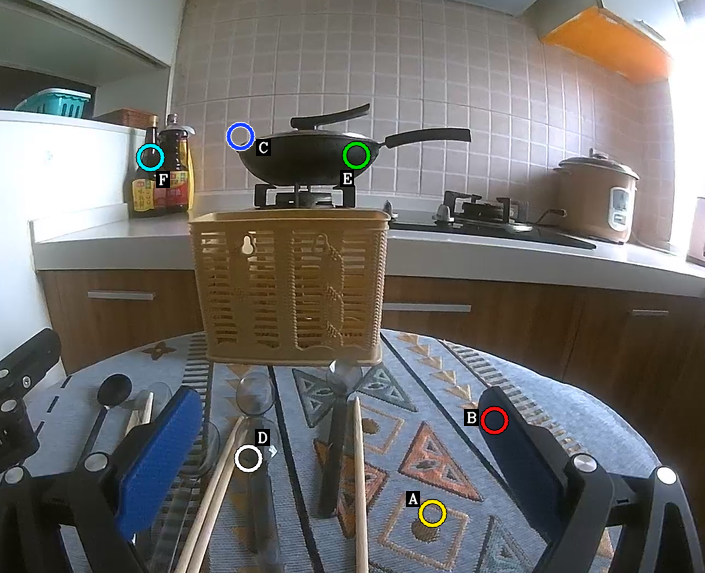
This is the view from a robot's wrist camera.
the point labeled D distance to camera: 207 mm.
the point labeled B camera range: 94 mm.
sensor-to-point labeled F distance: 721 mm.
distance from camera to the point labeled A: 169 mm.
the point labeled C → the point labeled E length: 504 mm.
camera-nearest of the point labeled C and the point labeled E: The point labeled E.
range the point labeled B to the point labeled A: 121 mm.
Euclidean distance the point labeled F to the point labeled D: 817 mm.
